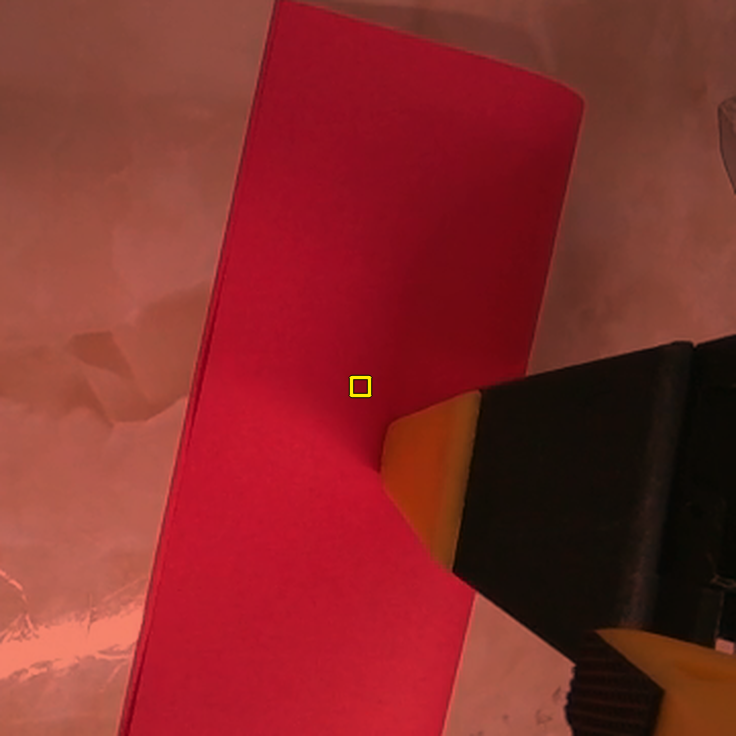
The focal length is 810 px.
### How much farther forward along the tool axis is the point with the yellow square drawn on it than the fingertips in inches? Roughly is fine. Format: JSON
{"value_in": 4}

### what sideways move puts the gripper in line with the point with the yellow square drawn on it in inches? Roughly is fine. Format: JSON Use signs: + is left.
{"left_in": -1}

